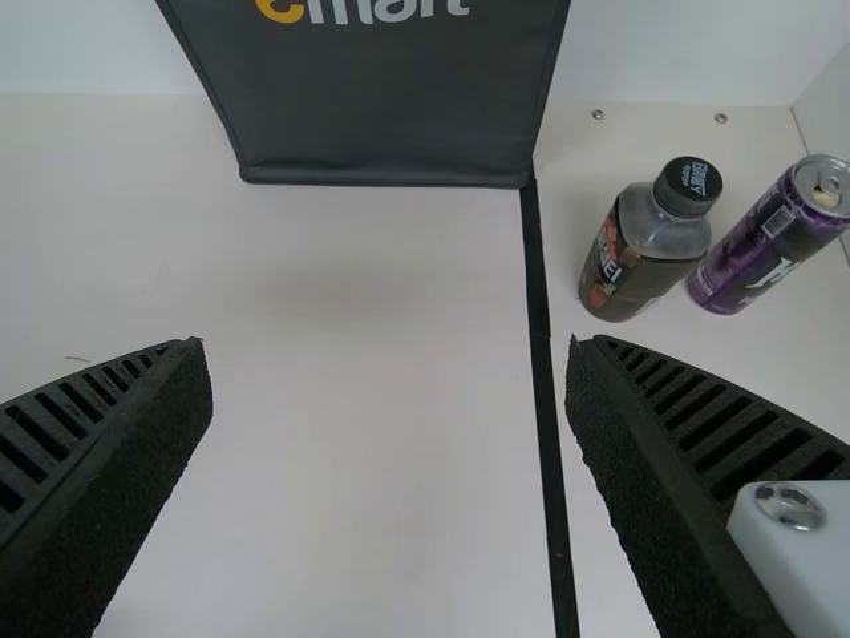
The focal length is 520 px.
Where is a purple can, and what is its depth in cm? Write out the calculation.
Location: (777, 238)
Edge pixels: (753, 206), (797, 265)
Span in the image = sqrt((797 - 753)^2 + (265 - 206)^2) = 74 px
Physical span: about 5.6 cm
Depth = focal length * physical span / span in the image = 520 * 5.6 / 74 = 39.4 cm
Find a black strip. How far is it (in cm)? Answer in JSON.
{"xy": [543, 320], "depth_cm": 48.3}
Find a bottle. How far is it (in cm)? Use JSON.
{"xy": [644, 245], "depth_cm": 37.5}
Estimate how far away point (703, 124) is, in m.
0.596
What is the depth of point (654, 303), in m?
0.493
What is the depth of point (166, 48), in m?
0.545
